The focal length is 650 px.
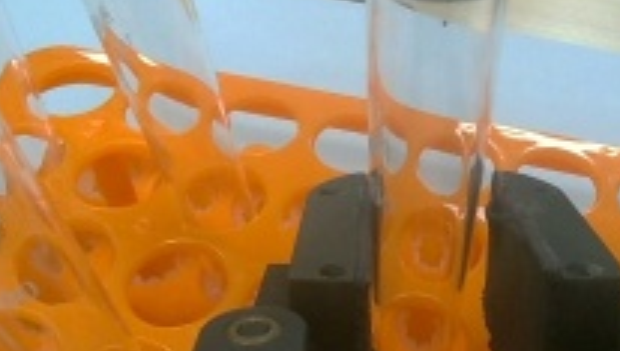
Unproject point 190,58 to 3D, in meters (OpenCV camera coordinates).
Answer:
(-0.018, -0.018, 0.107)

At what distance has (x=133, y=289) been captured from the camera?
12.2 cm

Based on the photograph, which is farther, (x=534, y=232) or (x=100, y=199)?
(x=100, y=199)

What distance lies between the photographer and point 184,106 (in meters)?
0.115

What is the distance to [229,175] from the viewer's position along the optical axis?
0.134m

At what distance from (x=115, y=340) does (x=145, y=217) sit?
2.9cm

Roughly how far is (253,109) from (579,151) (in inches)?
2.98

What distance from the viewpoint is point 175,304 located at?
12.1cm

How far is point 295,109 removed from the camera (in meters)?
0.155

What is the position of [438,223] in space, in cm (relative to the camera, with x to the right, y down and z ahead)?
(1.7, 0.7, 8.7)

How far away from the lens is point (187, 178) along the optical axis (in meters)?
0.131

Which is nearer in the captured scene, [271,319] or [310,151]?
[271,319]

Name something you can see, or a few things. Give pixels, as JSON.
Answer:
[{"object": "clear glass test tube", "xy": [435, 73]}]

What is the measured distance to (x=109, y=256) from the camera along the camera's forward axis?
0.128m

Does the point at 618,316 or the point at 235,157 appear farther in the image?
the point at 235,157

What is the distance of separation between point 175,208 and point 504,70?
157 mm

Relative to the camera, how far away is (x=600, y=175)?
5.43 inches
